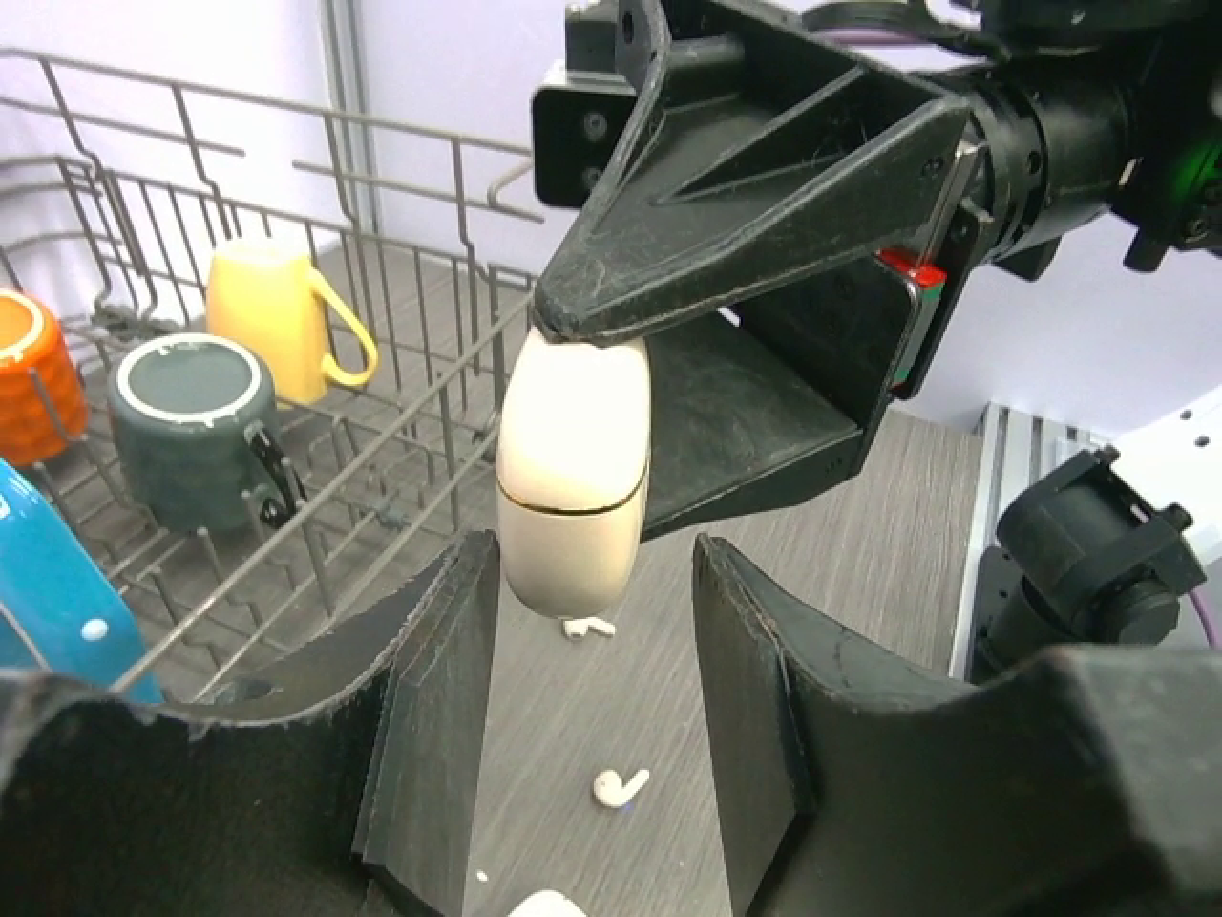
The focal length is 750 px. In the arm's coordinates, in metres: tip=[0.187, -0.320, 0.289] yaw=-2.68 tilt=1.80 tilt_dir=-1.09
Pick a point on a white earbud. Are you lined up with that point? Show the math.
White earbud: pixel (613, 791)
Spot straight below the gripper: (595, 554)
Error right in the image ≈ 0.023 m
Error up in the image ≈ 0.095 m, ignoring height (the point only appears below the landing spot because of the viewpoint)
Image right, in the arm's axes = (cos(yaw), sin(yaw)) = (cos(-2.68), sin(-2.68)) = (-0.895, -0.445)
Image up, in the arm's axes = (-sin(yaw), cos(yaw)) = (0.445, -0.895)
Move = error right × image right + error up × image up = 0.023 × (-0.895, -0.445) + 0.095 × (0.445, -0.895) = (0.022, -0.095) m
New position = tip + move = (0.187, -0.320) + (0.022, -0.095) = (0.209, -0.415) m
Length of the move = √(0.022² + (-0.095)²) = 0.098 m
Lined up (within 0.02 m)? 0.098 ≥ 0.02, so no
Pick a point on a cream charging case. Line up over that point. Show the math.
Cream charging case: pixel (575, 415)
Spot straight below the gripper: (595, 554)
Error right in the image ≈ -0.005 m
Error up in the image ≈ -0.017 m, ignoring height (the point only appears above the landing spot because of the viewpoint)
Image right, in the arm's axes = (cos(yaw), sin(yaw)) = (cos(-2.68), sin(-2.68)) = (-0.895, -0.445)
Image up, in the arm's axes = (-sin(yaw), cos(yaw)) = (0.445, -0.895)
Move = error right × image right + error up × image up = -0.005 × (-0.895, -0.445) + (-0.017) × (0.445, -0.895) = (-0.003, 0.017) m
New position = tip + move = (0.187, -0.320) + (-0.003, 0.017) = (0.184, -0.303) m
Length of the move = √((-0.003)² + 0.017²) = 0.017 m
Lined up before the move (within 0.02 m)? 0.017 < 0.02, so yes
